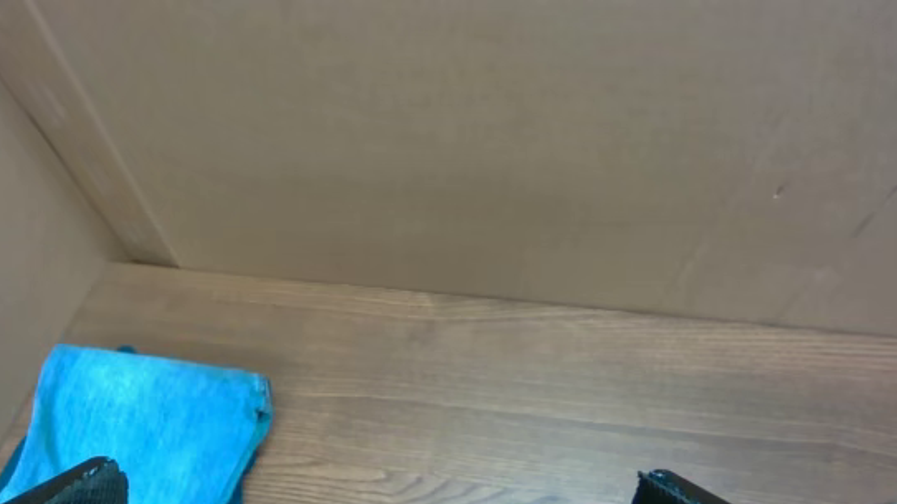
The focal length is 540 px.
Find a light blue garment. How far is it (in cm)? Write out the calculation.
Location: (170, 415)
Opposite edges: (32, 422), (227, 500)
Size in pixels = sqrt((227 - 32)**2 + (500 - 422)**2) = 210 px
Physical size ~ 21.6 cm
Depth = focal length * physical size / size in pixels = 540 * 21.6 / 210 = 55.5 cm
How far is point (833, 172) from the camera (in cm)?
49.4
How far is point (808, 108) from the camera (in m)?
0.449
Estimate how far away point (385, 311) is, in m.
0.733
